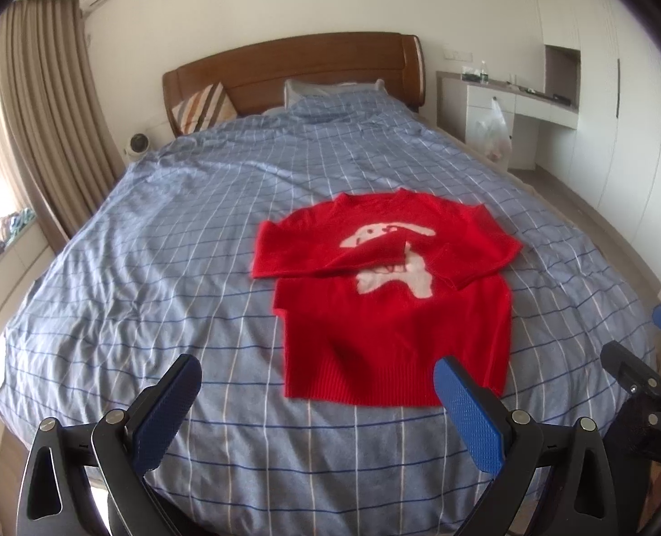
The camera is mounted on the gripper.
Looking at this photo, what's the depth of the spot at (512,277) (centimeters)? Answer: 38.3
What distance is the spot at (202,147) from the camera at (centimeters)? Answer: 110.9
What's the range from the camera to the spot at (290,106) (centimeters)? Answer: 138.0
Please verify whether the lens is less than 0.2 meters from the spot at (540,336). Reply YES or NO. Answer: NO.
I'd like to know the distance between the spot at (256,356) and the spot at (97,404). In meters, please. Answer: 0.256
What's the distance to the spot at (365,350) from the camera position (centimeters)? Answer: 30.5
